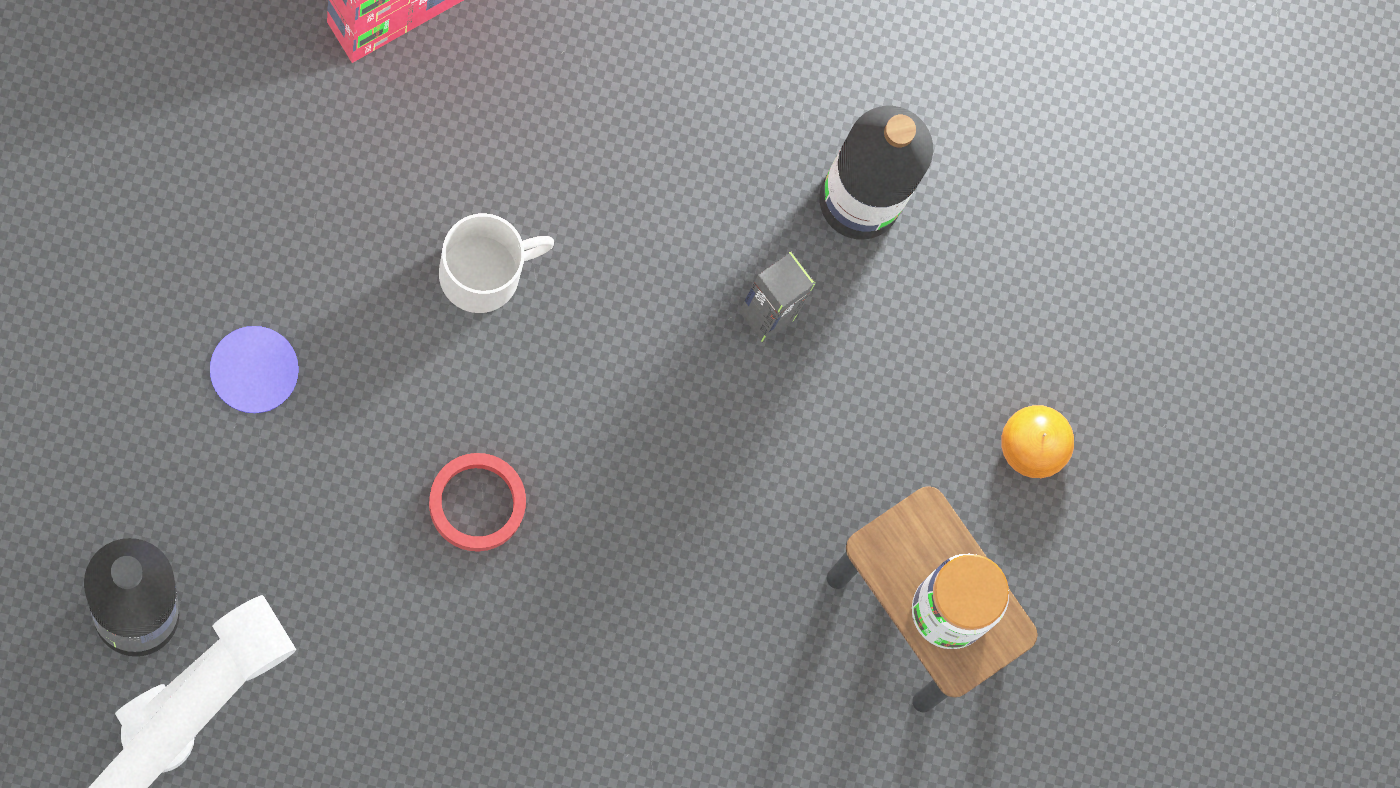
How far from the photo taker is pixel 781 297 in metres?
4.466

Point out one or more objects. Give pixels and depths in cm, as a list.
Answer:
- bottle (876, 172): 443.5 cm
- mug (485, 261): 463.1 cm

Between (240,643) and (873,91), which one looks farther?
(873,91)

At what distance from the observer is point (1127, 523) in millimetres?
4650

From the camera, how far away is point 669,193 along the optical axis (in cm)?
466.8

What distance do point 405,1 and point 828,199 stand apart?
48.9cm

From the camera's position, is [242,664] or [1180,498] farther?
[1180,498]

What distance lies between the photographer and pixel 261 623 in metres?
4.189

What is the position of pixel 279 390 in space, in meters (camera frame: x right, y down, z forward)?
(-0.438, -0.004, 4.586)

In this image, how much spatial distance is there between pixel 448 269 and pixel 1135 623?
813 millimetres

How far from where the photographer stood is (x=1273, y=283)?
471.3cm

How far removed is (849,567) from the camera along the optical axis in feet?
14.652

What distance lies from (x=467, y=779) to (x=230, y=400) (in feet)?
1.526

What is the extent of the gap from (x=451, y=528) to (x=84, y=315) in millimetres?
444

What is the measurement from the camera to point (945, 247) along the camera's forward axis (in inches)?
184.48

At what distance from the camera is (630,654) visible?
457.4 centimetres

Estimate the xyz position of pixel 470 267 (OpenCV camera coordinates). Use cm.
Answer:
(-24.1, -13.3, 462.9)
